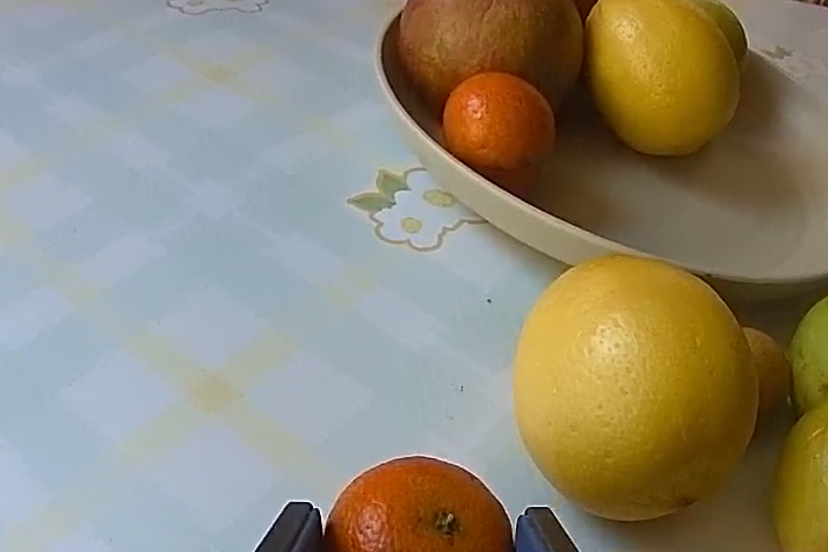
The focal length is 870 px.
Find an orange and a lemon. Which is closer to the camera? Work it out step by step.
Orange: pixel (420, 542), depth ≈ 14.6 cm
Lemon: pixel (633, 364), depth ≈ 17.1 cm
Comparison: 14.6 < 17.1
Closer to the camera: orange
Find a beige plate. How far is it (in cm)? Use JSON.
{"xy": [781, 202], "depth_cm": 30.8}
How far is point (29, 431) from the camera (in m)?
0.189
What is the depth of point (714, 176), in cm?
31.3
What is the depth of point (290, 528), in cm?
13.5
